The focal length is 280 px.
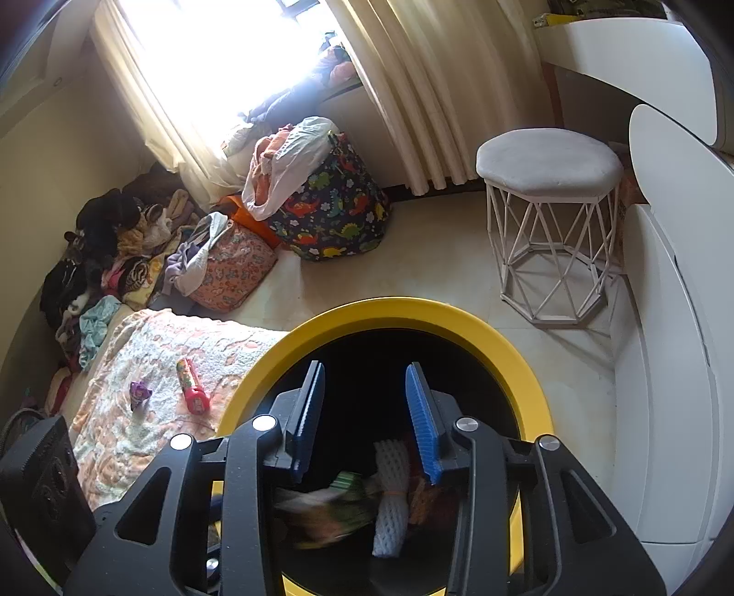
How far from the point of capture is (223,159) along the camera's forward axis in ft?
4.564

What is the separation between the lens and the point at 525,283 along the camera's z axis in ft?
2.531

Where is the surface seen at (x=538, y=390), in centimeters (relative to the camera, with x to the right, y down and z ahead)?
(10.1, 5.2, 13.7)

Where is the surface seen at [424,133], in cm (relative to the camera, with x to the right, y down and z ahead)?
(22.3, -63.3, 91.4)

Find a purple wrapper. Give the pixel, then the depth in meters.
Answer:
(139, 393), 0.328 meters

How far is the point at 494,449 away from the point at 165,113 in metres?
1.915

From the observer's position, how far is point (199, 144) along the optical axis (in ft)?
4.092

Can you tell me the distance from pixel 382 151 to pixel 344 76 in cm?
39.8

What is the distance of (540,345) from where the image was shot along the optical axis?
25.24 inches

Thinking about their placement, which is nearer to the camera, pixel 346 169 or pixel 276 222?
pixel 346 169

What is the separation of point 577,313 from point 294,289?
113.0 cm

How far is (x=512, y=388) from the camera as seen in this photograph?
0.493ft

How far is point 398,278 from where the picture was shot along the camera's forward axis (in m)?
1.042

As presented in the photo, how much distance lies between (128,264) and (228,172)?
0.866 meters

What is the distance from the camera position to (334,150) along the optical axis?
0.972 metres

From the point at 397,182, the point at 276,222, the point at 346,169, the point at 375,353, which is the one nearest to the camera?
the point at 375,353

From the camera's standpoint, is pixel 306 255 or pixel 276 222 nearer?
pixel 276 222

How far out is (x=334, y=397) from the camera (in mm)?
274

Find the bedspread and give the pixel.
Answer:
(138, 440)

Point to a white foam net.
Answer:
(391, 495)
